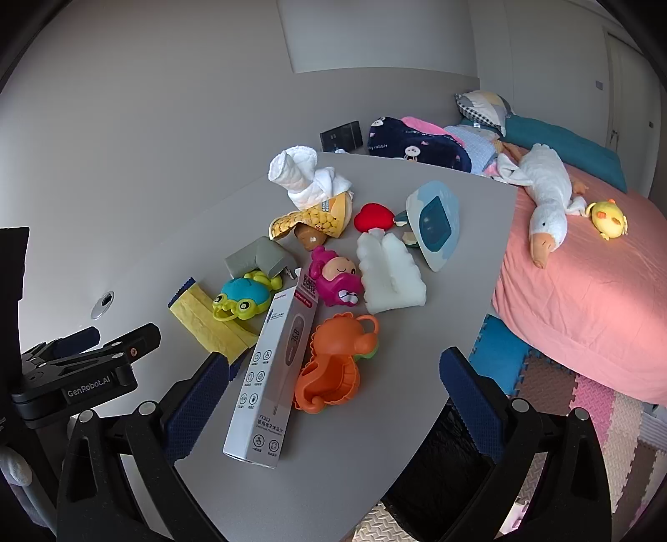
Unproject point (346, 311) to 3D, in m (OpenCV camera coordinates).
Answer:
(0.011, 0.027, 0.224)

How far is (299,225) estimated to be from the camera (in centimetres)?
27.3

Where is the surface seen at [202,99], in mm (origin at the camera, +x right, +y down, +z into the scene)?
(-243, -336, 338)

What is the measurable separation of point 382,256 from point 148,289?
1.065 ft

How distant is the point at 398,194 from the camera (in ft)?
1.169

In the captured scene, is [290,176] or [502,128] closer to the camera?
[290,176]

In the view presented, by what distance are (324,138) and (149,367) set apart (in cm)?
63.9

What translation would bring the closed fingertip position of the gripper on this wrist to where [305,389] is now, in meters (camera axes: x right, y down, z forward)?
(-0.019, 0.035, 0.028)

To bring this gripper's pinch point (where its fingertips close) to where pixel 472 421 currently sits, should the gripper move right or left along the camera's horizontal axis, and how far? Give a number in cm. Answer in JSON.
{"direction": "right", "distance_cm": 4.8}

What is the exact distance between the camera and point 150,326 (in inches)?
5.66

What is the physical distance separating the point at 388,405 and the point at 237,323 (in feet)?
0.481

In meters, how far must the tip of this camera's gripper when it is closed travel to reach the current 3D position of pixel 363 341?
0.041

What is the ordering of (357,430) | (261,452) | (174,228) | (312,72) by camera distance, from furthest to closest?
(312,72) → (174,228) → (357,430) → (261,452)

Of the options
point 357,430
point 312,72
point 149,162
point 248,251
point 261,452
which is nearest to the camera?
point 261,452

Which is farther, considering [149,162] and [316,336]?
[149,162]

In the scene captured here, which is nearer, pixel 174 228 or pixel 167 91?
pixel 167 91

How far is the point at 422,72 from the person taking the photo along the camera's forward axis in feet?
2.784

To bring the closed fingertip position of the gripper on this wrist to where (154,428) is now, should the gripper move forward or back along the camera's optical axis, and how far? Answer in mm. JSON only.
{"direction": "back", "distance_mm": 75}

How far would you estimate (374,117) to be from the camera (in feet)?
2.388

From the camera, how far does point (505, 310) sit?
0.779m

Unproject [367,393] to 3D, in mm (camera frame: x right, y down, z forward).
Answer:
(24, 80, 169)

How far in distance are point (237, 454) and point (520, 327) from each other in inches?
39.35

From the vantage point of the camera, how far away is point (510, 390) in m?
0.739

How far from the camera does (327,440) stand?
149mm

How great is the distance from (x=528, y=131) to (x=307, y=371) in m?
1.971

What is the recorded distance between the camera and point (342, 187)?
0.322 meters

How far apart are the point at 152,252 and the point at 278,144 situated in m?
0.359
